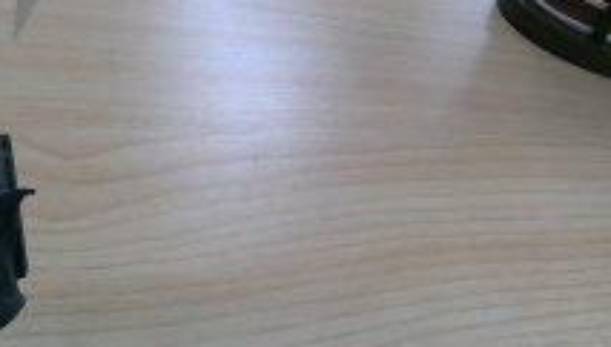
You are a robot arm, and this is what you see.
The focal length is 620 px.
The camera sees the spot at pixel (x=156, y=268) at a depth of sixteen centimetres.
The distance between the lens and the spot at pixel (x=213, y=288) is sixteen centimetres.
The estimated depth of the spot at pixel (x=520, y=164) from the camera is twenty-four centimetres.
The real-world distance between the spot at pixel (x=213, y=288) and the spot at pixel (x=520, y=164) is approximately thirteen centimetres.
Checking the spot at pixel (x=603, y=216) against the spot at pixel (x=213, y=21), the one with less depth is the spot at pixel (x=603, y=216).
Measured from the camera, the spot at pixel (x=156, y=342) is fourteen centimetres away.
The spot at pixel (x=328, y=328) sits sixteen centimetres from the camera.
